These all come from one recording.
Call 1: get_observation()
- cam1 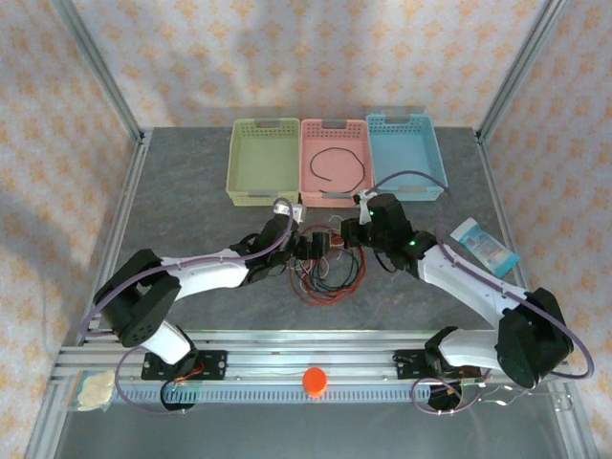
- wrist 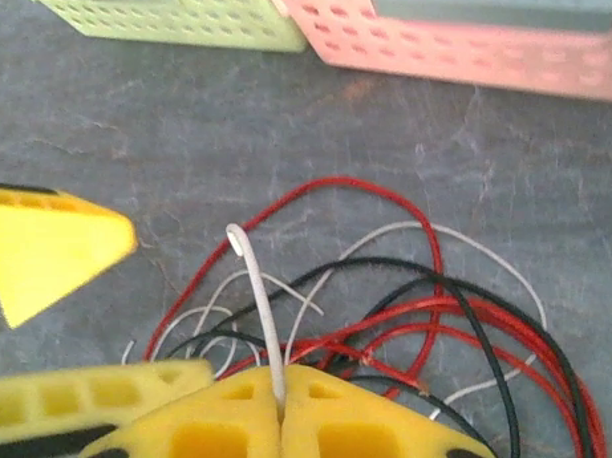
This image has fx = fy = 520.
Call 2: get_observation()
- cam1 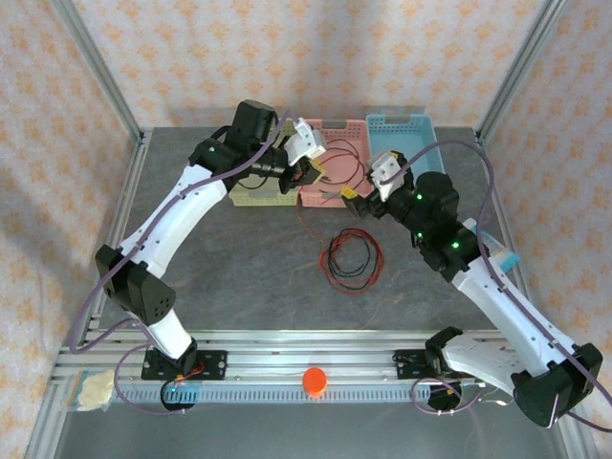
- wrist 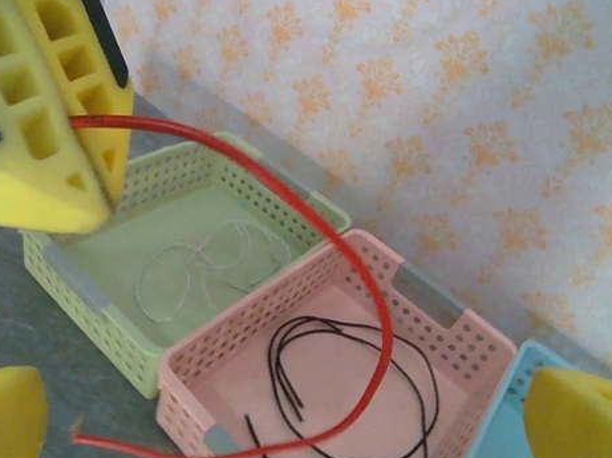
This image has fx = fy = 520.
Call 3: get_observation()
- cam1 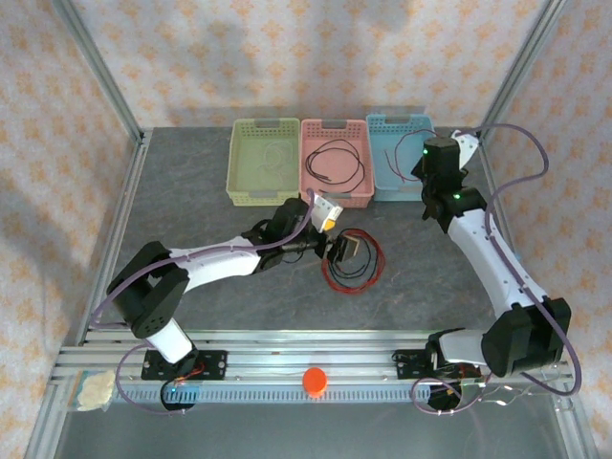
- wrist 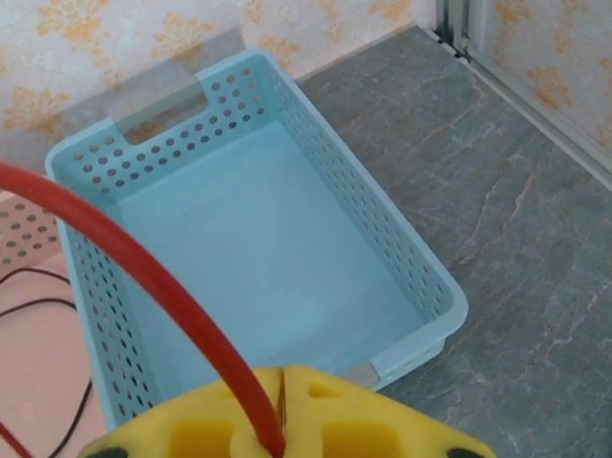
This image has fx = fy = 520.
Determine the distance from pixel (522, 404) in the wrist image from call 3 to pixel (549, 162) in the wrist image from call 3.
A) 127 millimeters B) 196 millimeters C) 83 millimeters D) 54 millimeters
B
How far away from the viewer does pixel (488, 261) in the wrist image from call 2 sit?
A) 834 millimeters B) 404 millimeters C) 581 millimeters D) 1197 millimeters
C
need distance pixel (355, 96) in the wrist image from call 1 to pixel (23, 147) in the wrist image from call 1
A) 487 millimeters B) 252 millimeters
B
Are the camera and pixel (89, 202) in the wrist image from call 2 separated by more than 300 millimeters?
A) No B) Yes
A
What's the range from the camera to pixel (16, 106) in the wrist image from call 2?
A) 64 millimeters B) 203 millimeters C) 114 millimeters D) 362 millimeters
C
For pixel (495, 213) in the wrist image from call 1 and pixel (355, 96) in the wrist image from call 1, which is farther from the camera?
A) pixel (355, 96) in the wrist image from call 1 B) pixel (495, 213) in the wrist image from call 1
A
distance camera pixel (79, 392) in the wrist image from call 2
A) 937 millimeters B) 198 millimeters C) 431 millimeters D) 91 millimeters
C
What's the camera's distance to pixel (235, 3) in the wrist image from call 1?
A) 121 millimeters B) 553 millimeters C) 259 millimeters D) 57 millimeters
C
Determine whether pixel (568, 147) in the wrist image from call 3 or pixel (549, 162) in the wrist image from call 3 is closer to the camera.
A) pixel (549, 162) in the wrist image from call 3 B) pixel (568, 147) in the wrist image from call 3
A
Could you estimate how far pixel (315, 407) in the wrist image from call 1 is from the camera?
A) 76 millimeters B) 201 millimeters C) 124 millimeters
A
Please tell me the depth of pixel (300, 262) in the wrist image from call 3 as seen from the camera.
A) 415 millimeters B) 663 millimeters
A
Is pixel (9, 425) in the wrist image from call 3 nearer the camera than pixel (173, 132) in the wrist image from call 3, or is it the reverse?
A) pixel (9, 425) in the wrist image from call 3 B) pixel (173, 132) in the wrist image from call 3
A
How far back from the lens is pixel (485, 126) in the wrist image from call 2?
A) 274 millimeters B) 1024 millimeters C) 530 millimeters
C
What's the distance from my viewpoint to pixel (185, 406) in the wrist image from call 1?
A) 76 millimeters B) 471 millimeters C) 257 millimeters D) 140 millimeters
A
